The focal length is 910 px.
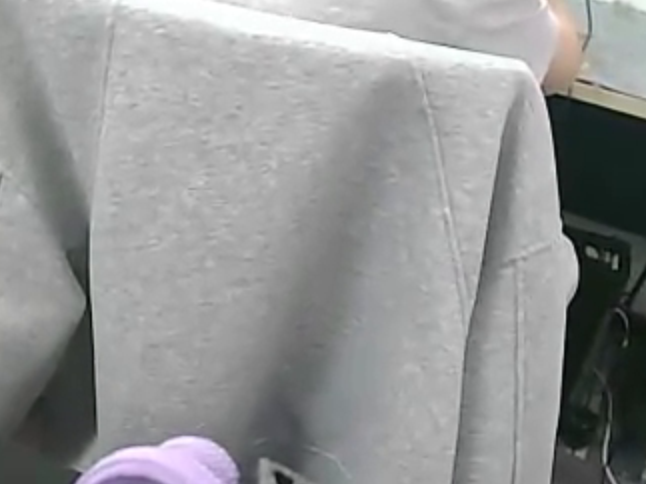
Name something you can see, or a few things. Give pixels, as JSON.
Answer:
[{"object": "grey garment", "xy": [215, 209]}]

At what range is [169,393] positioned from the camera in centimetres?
56.8

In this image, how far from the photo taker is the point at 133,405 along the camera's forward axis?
0.575 meters

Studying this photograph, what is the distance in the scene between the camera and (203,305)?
0.551 metres

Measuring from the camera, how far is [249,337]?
0.558m

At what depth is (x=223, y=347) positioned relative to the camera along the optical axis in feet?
1.830
